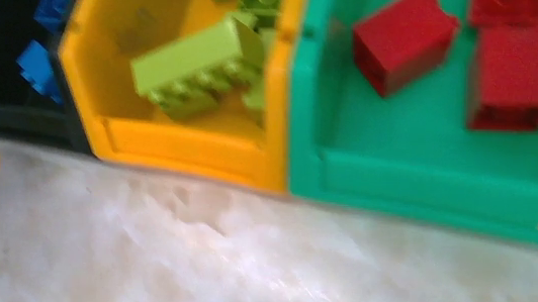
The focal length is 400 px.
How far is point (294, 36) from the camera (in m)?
0.162
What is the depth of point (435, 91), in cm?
21.2
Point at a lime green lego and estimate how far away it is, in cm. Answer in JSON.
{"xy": [181, 76], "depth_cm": 20.1}
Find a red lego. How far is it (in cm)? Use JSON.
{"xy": [404, 40], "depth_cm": 19.1}
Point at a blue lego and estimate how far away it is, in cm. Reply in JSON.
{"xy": [34, 65], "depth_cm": 25.4}
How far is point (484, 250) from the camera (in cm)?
18.9
